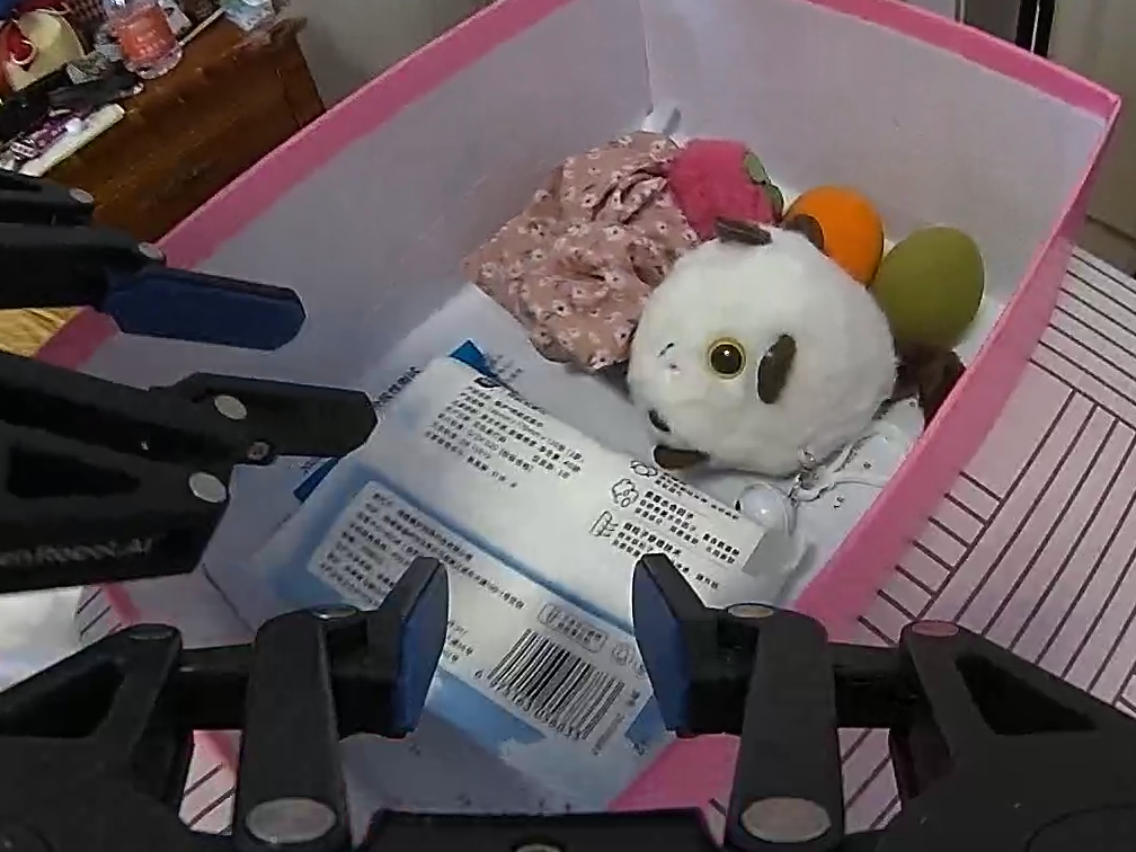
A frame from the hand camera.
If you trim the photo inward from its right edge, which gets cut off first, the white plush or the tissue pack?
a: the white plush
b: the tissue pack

a: the white plush

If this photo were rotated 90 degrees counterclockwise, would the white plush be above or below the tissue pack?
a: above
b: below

a: above

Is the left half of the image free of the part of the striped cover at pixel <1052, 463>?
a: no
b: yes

b: yes

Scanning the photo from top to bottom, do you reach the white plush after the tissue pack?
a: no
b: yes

a: no

